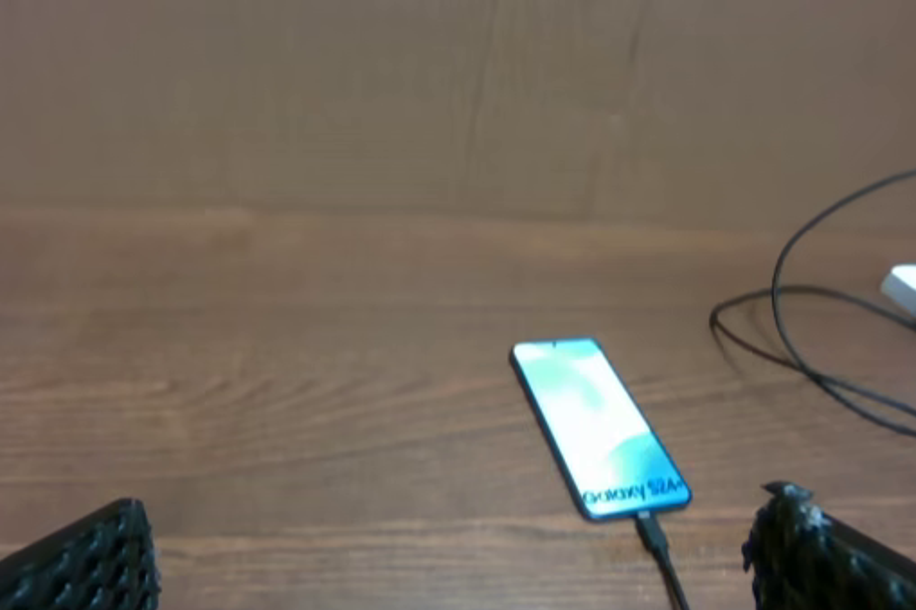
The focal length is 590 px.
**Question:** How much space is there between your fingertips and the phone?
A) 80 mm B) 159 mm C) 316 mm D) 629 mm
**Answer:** C) 316 mm

